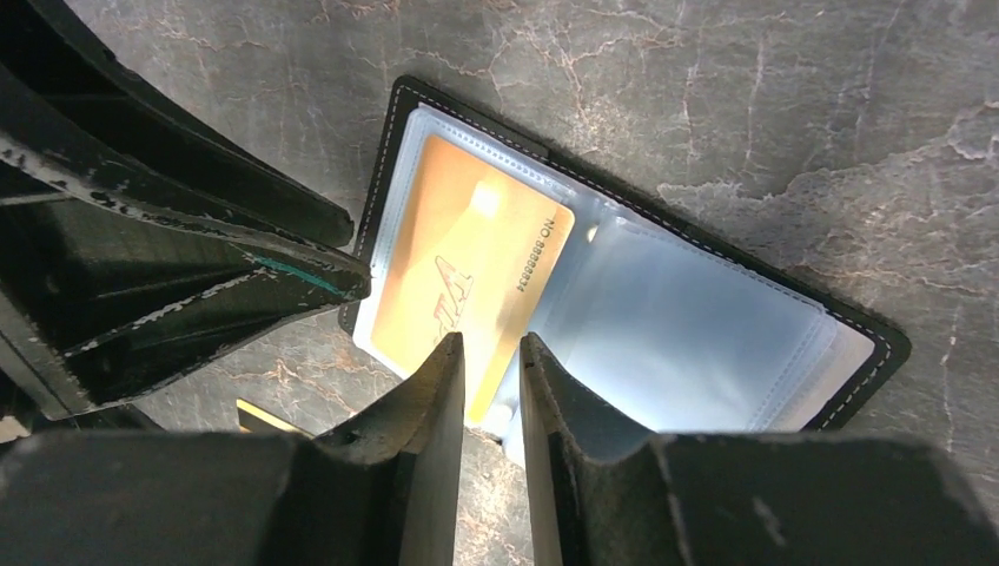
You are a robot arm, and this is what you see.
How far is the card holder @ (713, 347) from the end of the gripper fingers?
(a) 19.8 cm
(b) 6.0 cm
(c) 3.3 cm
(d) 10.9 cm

b

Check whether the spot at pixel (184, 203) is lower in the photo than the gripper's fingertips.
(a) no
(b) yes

a

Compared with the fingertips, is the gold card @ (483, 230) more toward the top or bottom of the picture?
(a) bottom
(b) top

b

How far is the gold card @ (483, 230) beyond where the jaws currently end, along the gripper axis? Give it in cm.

3.0 cm

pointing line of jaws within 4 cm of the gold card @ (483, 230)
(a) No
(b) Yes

b

